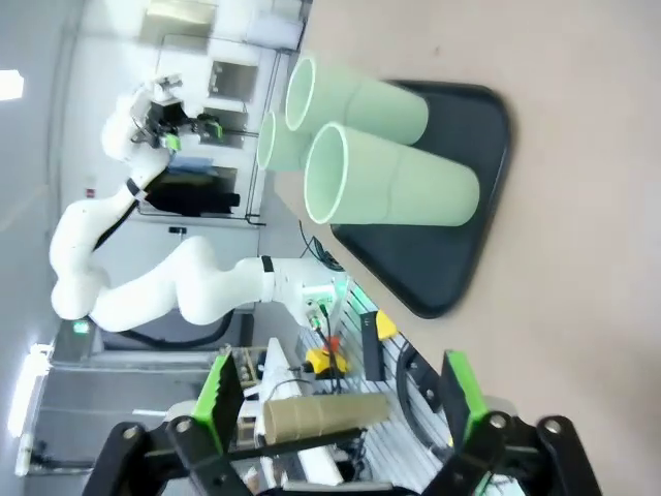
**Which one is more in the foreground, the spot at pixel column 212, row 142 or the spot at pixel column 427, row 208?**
The spot at pixel column 427, row 208.

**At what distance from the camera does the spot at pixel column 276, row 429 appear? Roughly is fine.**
2 feet.

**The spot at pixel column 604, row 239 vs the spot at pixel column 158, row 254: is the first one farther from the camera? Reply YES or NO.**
NO.

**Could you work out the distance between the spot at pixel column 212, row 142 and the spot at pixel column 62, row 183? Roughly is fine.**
6 feet.

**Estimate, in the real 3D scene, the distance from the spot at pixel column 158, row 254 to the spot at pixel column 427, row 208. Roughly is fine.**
14 feet.

